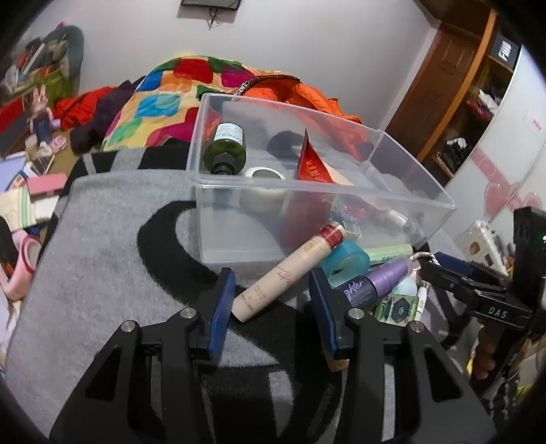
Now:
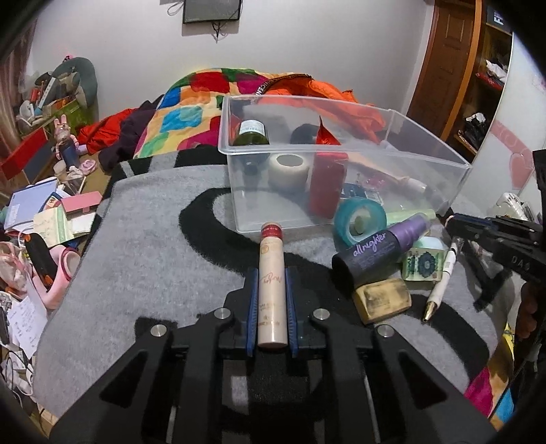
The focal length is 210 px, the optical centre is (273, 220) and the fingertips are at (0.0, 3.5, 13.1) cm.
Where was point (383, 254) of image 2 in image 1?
[358, 304]
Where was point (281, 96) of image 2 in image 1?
[265, 99]
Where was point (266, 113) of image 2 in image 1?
[246, 113]
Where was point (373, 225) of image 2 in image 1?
[351, 266]
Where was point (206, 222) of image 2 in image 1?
[167, 246]
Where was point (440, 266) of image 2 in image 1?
[413, 311]
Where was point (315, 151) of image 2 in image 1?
[301, 187]
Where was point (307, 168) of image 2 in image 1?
[284, 194]
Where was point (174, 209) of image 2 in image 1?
[134, 224]
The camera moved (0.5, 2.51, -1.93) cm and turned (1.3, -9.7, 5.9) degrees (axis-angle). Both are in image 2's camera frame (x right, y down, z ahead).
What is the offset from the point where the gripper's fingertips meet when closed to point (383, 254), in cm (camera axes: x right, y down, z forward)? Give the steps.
Same point in image 1: (358, 304)
Lens distortion: too large to triangulate
Depth by eye ≈ 11.8 cm
Right of the camera ≈ 7.0 cm
Down from the camera ≈ 2.1 cm
From the fingertips = (right, down, depth) − fingertips = (7.0, 2.1, 11.8) − (0.0, 3.5, 13.1) = (7.0, -1.4, -1.3) cm
Between the fingers? no
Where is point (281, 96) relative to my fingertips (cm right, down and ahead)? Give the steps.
Same point in image 1: (265, 99)
Lens distortion: too large to triangulate
Depth by eye ≈ 22.4 cm
Right of the camera ≈ 0.9 cm
Down from the camera ≈ -15.1 cm
From the fingertips = (right, down, depth) − fingertips = (0.9, -15.1, 22.4) − (0.0, 3.5, 13.1) = (0.9, -18.6, 9.3) cm
Between the fingers? no
